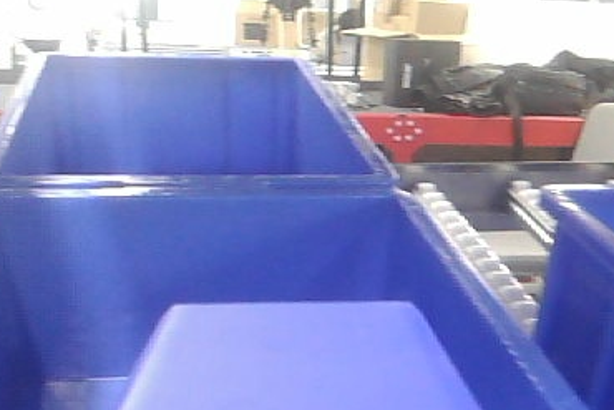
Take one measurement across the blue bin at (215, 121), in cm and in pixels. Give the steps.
Physical size ≈ 33.9 cm
Opposite edges: (2, 121), (352, 121)
Apparent size = 352 − 2 = 350 px
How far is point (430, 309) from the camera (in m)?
0.594
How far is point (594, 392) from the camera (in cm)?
62.6
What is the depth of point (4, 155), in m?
0.686
